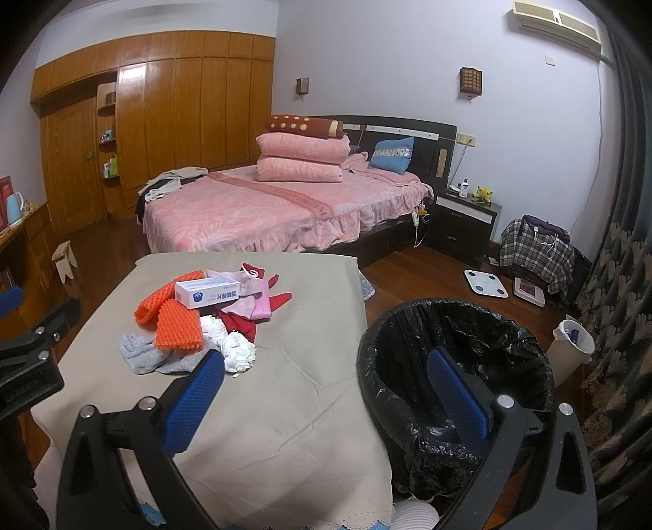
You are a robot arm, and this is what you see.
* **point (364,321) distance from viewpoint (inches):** 17.5
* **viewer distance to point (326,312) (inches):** 17.7
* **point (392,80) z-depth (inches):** 72.4
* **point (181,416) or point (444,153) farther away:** point (444,153)
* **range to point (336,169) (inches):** 63.3
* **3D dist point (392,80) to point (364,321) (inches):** 99.9
